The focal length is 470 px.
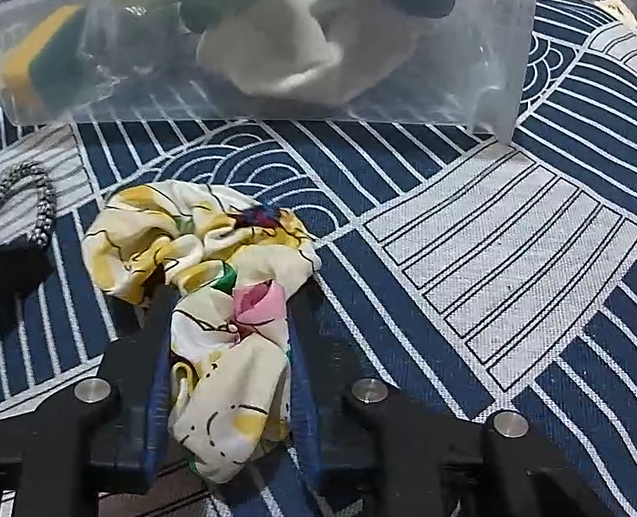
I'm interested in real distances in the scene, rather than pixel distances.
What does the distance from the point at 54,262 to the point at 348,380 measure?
0.12 m

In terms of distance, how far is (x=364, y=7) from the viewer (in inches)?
5.22

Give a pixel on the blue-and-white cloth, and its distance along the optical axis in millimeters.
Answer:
[579,256], 130 millimeters

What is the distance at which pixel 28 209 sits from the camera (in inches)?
6.59

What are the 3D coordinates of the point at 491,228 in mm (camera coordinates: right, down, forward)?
(56, -8, 143)

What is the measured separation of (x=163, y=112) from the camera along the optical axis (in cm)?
18.5

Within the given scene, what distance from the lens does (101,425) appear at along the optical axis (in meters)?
0.07

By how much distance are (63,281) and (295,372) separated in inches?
3.84

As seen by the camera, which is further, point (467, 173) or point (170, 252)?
point (467, 173)

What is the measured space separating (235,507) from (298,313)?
5.0 cm

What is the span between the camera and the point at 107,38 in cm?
15.2

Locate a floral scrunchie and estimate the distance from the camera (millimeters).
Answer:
[208,294], 111 millimeters

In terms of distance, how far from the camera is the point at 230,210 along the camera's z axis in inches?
5.09

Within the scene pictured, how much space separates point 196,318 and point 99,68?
123mm

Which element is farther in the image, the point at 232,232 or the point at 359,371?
the point at 232,232

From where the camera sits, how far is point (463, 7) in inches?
4.95

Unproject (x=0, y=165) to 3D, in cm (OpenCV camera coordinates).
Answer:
(-15.5, -4.2, 18.8)

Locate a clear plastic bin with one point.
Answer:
(488, 51)

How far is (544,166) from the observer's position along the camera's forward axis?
0.15 meters

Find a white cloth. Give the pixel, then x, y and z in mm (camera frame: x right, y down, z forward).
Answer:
(291, 51), at (-7, -71, 151)

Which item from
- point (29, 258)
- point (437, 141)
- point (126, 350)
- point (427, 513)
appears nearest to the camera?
point (427, 513)
